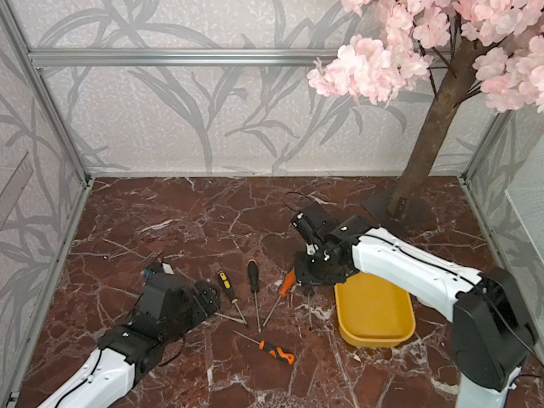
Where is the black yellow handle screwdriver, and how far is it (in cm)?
(223, 276), 98.4 cm
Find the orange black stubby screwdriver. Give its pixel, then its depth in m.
(289, 359), 0.858 m
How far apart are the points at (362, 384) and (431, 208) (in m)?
0.550
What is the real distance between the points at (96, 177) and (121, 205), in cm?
15.8
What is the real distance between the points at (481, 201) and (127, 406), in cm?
110.1
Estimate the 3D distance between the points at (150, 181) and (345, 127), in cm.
59.3
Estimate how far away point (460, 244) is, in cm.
107.4
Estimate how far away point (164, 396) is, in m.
0.830
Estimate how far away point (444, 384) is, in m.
0.847
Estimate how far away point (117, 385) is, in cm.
54.8
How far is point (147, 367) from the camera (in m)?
0.605
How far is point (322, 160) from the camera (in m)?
1.236
